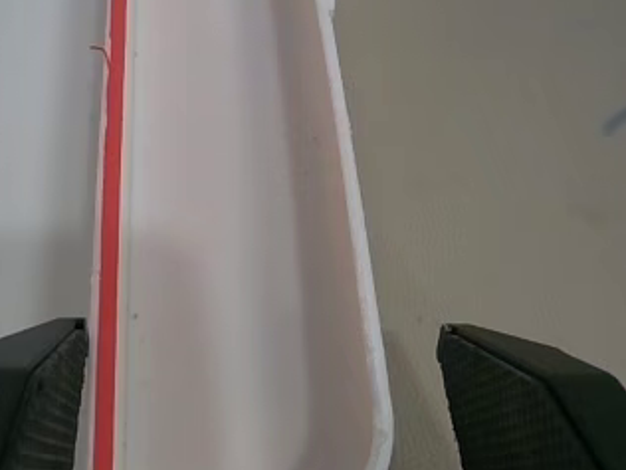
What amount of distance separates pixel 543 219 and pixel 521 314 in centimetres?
2.0

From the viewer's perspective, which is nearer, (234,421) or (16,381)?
(16,381)

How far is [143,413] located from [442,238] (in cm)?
5.6

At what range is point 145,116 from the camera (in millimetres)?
156

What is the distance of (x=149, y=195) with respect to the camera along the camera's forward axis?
14.4 centimetres

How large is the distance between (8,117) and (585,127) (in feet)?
0.36

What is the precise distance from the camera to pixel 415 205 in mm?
134

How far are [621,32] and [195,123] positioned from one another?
84 millimetres

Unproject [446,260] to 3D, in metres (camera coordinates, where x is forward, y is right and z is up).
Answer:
(0.128, 0.021, -0.004)

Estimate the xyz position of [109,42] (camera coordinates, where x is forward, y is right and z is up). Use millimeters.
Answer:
(155, -40, 38)

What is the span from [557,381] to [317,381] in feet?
0.16

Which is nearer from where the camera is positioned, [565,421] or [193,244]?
[565,421]

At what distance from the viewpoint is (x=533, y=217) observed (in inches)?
5.34

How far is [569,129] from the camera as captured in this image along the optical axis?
5.81 inches

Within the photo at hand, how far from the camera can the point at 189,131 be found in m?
0.15

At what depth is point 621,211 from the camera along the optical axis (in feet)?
0.45

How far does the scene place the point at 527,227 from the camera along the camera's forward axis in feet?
0.44

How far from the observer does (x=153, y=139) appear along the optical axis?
0.499ft

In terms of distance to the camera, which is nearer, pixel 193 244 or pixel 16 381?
pixel 16 381

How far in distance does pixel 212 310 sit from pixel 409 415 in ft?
0.12

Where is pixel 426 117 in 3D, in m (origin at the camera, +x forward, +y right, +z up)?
(0.146, 0.020, 0.021)
